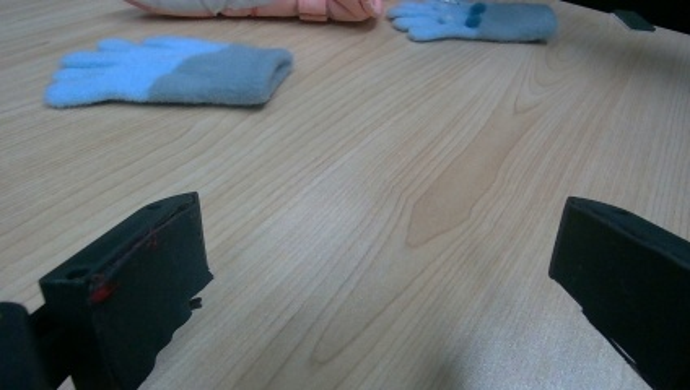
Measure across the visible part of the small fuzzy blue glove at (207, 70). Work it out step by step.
Real size ≈ 13.8 cm
Edge pixels: (55, 72), (290, 69)
Apparent size = √((290 − 55)² + (72 − 69)²) = 235 px
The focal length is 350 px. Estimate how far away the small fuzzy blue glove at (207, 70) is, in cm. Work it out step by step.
Distance from the camera = focal length × real size ÷ apparent size = 350 × 13.8 ÷ 235 = 20.6 cm
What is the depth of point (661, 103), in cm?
23.8
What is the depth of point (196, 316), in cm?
12.0
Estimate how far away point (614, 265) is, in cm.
7.2
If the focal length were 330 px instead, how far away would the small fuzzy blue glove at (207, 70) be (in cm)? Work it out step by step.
Distance from the camera = focal length × real size ÷ apparent size = 330 × 13.8 ÷ 235 = 19.4 cm
